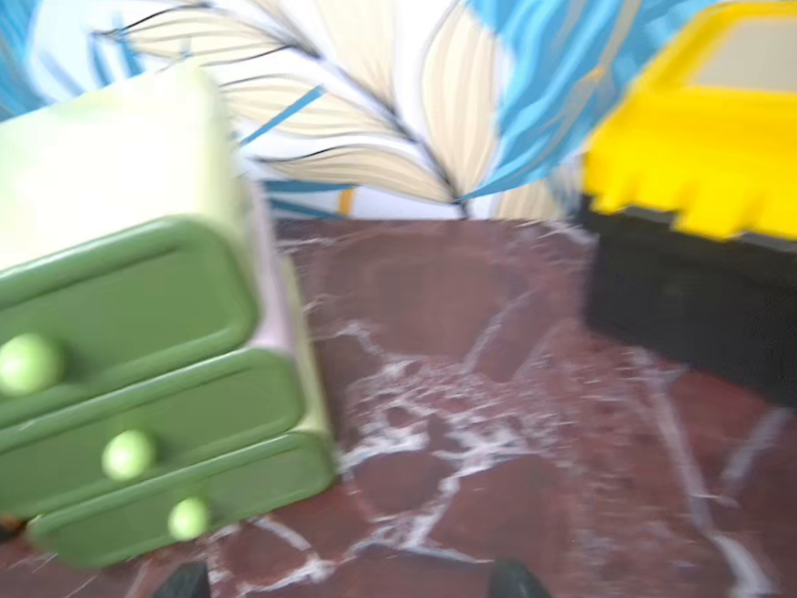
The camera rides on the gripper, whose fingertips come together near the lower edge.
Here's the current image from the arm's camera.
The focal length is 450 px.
* **the round knob located at x=25, y=368 left-right relation to gripper:** Left
* **the dark-green plastic drawer located at x=141, y=301 depth along approach from the fingertips:** 11.0 centimetres
* **end effector approach distance the round knob located at x=25, y=368:** 9.0 centimetres
* **TCP aim correction toward the dark-green plastic drawer located at x=141, y=301:** Left: 8.7 centimetres, up: 1.2 centimetres
